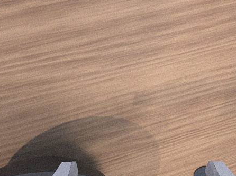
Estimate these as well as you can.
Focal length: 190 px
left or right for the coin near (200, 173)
In this image, the coin near (200, 173) sits on the gripper's right.
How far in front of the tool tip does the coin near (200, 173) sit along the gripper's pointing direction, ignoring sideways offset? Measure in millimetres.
Moving straight along its axis, the tool tip reaches the level of the coin near (200, 173) after 68 millimetres.
